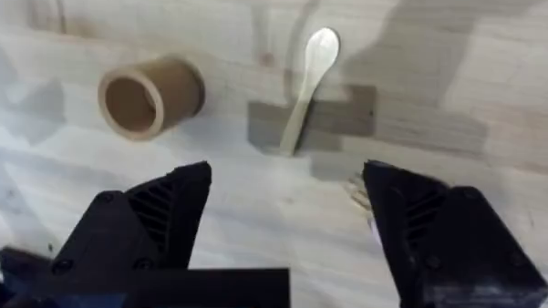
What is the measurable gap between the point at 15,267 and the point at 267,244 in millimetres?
359

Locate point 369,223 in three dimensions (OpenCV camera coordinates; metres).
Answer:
(0.087, 0.063, 0.302)

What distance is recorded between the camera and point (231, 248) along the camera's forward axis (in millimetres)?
361

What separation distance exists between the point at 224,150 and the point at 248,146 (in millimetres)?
25

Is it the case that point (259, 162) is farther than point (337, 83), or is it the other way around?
point (259, 162)

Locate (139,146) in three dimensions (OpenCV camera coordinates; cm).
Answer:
(-13.6, -0.8, 34.1)

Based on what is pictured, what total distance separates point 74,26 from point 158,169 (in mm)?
153

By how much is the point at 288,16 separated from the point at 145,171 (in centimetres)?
21.4

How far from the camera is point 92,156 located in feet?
1.192

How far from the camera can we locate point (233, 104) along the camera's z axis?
0.969ft

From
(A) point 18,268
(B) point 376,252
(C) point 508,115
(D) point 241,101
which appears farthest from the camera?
(A) point 18,268

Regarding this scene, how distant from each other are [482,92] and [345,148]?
110mm

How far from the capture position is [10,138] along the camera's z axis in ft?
1.263

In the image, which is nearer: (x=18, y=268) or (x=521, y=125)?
(x=521, y=125)

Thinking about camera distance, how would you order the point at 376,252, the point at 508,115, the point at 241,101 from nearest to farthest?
the point at 508,115 → the point at 241,101 → the point at 376,252

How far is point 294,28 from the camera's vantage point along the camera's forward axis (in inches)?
10.11

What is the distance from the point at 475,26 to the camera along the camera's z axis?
224 mm

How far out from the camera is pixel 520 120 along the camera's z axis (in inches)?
9.36

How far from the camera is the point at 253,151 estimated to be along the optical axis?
1.011 feet

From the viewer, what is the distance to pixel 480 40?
0.741 feet

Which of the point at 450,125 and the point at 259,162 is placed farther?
the point at 259,162

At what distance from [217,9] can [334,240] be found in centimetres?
23.1

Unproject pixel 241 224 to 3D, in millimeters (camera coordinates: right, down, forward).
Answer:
(-34, 72, 345)
